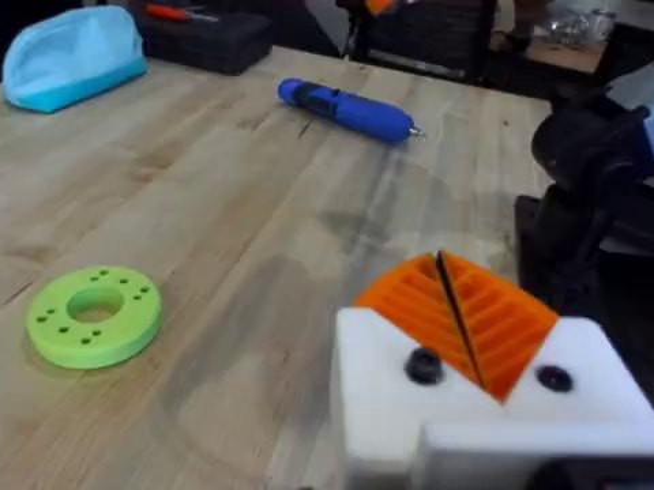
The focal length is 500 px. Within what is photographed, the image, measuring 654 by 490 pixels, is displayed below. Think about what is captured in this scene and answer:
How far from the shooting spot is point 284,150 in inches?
24.20

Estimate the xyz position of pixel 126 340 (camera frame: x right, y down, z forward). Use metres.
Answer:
(-0.133, 0.064, 0.325)

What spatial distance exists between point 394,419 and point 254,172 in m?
0.49

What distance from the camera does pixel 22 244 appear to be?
0.41 m

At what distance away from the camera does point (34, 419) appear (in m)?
0.29

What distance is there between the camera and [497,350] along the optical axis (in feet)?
0.41

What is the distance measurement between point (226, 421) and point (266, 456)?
0.112ft

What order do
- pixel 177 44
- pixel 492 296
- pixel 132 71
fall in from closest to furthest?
pixel 492 296 < pixel 132 71 < pixel 177 44

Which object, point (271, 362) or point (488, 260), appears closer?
point (271, 362)

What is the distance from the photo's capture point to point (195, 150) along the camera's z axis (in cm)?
58.6

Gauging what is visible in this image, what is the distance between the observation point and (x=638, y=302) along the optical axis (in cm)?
171.2

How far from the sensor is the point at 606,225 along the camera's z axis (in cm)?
44.3

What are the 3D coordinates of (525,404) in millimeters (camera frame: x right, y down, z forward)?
(41, 33, 104)

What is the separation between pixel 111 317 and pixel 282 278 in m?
0.14

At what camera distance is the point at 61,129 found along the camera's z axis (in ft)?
1.92

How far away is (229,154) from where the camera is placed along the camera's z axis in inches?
23.12

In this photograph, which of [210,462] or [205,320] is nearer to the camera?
[210,462]

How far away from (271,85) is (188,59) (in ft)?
0.47

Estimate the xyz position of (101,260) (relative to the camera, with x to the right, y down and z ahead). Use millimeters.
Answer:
(-190, 13, 412)

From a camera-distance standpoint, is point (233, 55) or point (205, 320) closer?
point (205, 320)

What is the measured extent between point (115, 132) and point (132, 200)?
0.16m

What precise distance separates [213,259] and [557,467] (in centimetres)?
37.7

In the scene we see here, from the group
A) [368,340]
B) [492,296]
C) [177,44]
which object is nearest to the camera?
[368,340]
